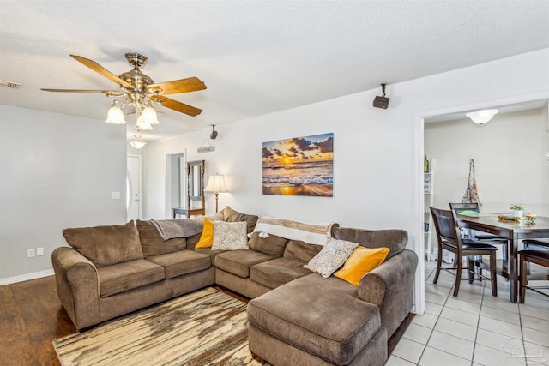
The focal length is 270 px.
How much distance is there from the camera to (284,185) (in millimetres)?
3922

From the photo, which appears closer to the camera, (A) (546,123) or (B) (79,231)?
(B) (79,231)

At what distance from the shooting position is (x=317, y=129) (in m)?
3.55

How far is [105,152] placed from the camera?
15.0 ft

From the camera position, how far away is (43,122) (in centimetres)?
398

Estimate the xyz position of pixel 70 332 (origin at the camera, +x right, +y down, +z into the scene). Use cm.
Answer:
(-184, 135, 240)

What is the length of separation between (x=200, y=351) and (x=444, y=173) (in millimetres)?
4690

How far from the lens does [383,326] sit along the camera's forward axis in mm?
2000

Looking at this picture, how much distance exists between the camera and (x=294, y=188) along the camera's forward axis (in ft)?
12.5

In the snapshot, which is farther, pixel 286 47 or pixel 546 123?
pixel 546 123

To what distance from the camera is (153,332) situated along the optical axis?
2383mm

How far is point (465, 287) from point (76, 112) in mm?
6040

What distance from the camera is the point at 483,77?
7.90 feet

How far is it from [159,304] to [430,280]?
351 cm

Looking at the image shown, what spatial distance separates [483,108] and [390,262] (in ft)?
5.40

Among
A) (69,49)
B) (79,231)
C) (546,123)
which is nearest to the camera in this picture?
(69,49)

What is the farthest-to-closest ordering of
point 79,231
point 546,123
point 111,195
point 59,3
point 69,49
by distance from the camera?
1. point 111,195
2. point 546,123
3. point 79,231
4. point 69,49
5. point 59,3

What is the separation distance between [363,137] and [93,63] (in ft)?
8.69

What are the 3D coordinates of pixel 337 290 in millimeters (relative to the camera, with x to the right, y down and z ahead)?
(517, 880, 2182)

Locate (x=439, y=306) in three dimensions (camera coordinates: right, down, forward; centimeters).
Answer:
(182, 136, 292)

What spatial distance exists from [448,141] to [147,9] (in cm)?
488

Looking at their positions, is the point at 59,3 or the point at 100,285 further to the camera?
the point at 100,285

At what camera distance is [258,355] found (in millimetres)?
2006
